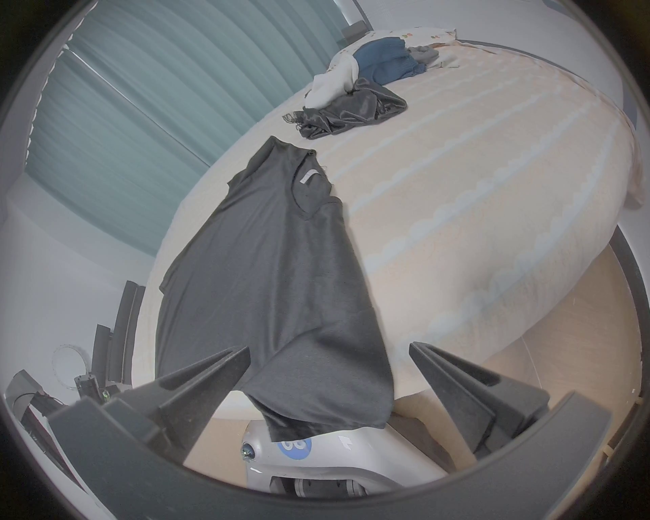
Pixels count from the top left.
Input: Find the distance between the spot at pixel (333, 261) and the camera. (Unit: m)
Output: 0.168
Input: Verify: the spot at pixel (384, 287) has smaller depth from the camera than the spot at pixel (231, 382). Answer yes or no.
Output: No
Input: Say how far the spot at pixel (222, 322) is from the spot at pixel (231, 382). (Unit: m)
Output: 0.193
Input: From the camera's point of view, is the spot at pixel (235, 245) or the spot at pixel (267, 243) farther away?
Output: spot at pixel (235, 245)
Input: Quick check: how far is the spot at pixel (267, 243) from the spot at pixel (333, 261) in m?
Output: 0.123
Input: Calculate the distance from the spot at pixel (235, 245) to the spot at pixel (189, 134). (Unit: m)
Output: 1.637
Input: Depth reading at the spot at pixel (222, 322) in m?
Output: 0.228
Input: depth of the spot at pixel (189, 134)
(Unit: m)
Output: 1.061
